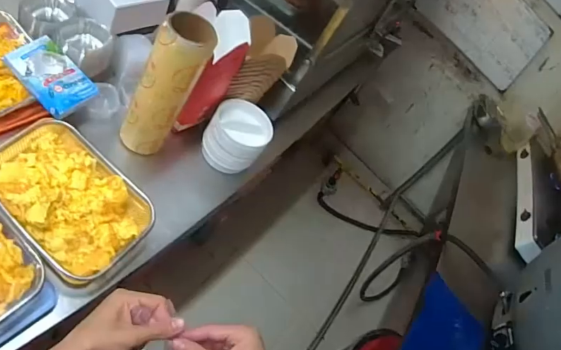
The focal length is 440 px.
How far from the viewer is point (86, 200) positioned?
0.693m

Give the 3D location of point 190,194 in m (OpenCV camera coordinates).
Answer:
(-0.189, 0.041, 0.914)

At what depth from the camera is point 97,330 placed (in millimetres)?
350

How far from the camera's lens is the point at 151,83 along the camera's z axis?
70.9 centimetres

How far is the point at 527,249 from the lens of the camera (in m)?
1.371

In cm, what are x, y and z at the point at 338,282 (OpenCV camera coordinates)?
(27.0, 46.4, 186.2)

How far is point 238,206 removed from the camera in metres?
1.770

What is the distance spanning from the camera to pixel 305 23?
1.049 m

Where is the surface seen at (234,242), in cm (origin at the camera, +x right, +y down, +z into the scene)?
(-17.5, 26.7, 173.5)

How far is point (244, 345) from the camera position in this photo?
402mm

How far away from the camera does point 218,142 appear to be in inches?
36.06

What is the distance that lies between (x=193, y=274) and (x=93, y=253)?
3.319ft

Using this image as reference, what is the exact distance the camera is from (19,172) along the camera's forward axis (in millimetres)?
649
